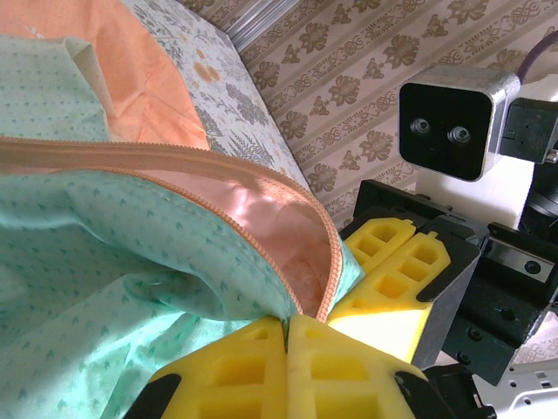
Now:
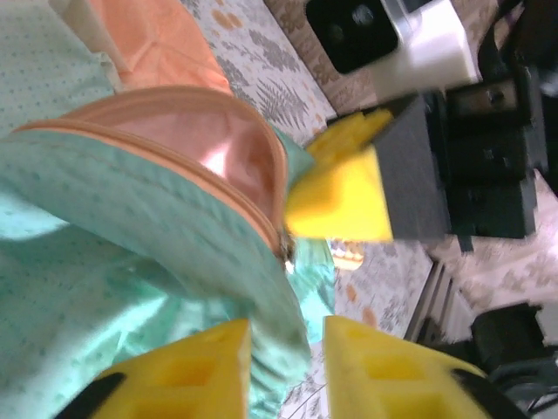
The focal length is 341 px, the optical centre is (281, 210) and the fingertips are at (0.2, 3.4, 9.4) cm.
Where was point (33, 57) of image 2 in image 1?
[40, 91]
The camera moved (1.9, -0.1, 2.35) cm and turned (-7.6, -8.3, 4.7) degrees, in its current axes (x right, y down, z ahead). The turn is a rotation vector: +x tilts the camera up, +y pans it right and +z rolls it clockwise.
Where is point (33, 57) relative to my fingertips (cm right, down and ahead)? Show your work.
Same point in image 1: (40, 91)
Lens distortion: small
Corrected for the turn = (40, 91) rotated by (7.6, 8.3, -4.7) degrees = (88, 69)
Parallax in x = 88 - 33 = 55 px
Pixels from centre = 88 - 281 = -193 px
Depth = (focal length * move right - pixels from centre * move ahead) / parallax = (341 * 1.9 - (-193) * 2.35) / 55 = (647.9 - (-453.55)) / 55 = 1101.45 / 55 = 20.0 cm
Right of the camera ~ -14.8 cm
Down from the camera ~ -9.1 cm
From the fingertips = (right, down, depth) - fingertips = (-14.8, -9.1, 20.0) - (0.2, 3.4, 9.4) = (-15.0, -12.5, 10.6) cm
Would closing now pinch that exact spot? no
